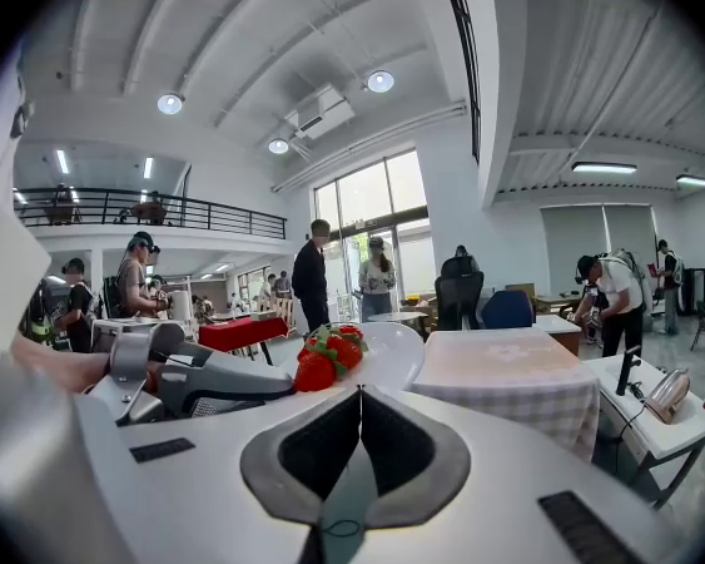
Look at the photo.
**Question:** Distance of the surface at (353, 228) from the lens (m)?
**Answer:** 5.32

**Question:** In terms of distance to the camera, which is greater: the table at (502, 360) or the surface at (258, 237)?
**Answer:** surface at (258, 237)

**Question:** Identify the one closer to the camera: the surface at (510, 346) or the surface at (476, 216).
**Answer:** surface at (510, 346)

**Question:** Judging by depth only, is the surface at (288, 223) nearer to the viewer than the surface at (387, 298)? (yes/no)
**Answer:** no

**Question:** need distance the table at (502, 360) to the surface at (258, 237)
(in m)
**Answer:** 5.79

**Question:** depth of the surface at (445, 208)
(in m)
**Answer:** 3.86

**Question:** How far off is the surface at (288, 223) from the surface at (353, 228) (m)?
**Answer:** 2.37

